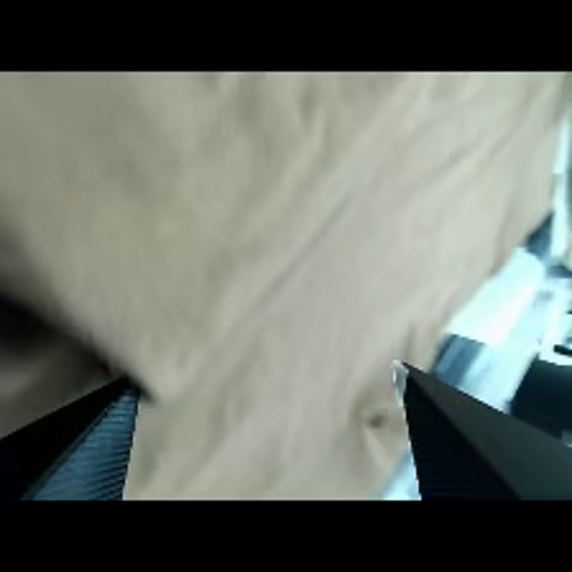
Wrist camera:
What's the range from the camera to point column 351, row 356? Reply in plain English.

35.5cm from the camera.

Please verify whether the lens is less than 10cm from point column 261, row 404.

nope

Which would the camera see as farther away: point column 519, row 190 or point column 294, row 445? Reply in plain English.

Point column 519, row 190 is the farther one.

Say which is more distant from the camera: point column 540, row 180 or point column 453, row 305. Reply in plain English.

Point column 540, row 180 sits farther back.

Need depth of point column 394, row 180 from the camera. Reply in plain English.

Approximately 34.1cm.

